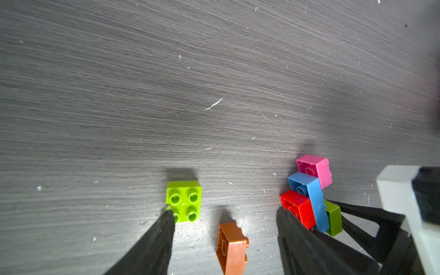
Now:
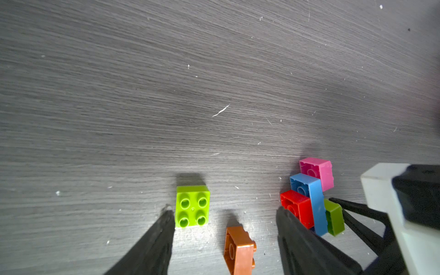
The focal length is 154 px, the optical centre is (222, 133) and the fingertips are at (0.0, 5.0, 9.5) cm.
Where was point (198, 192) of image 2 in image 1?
[189, 187]
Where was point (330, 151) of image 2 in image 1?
[325, 147]
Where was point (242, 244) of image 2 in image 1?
[235, 240]
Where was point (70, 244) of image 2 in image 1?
[53, 242]
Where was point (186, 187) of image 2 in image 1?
[177, 182]
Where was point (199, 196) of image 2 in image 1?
[190, 191]
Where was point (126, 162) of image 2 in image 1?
[113, 156]
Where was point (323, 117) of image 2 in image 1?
[318, 112]
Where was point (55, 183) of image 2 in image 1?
[36, 178]
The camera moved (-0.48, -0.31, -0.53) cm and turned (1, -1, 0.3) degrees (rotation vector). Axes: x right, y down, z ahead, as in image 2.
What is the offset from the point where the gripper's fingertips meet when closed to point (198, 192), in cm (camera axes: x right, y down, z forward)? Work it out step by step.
In image 1: (189, 187)
Lens distortion: small
With the camera's turn undone = (189, 187) rotated by (-1, 1, -0.3) degrees = (192, 190)
Parallax in x = 192 − 198 = -6 px, too small to triangulate
Depth ≈ 14.3 cm
Right of the camera ≈ -2.3 cm
Down from the camera ≈ 5.1 cm
Offset = (right, down, depth) − fingertips = (-2.3, 5.1, 14.3) − (0.0, 5.0, 9.5) = (-2.3, 0.1, 4.8) cm
Between the fingers? no
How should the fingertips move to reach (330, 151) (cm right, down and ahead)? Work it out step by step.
In image 1: (325, 147)
Lens distortion: small
With the camera's turn undone = (325, 147) rotated by (-1, 1, -0.3) degrees = (329, 149)
Parallax in y = 149 − 151 = -2 px, too small to triangulate
Depth ≈ 23.0 cm
Right of the camera = (x − centre x) × depth ÷ focal length = (330 − 222) × 23.0 ÷ 154 = 16.1 cm
Down from the camera = (y − centre y) × depth ÷ focal length = (151 − 133) × 23.0 ÷ 154 = 2.7 cm
Offset = (right, down, depth) − fingertips = (16.1, 2.7, 23.0) − (0.0, 5.0, 9.5) = (16.1, -2.3, 13.5) cm
Between the fingers? no
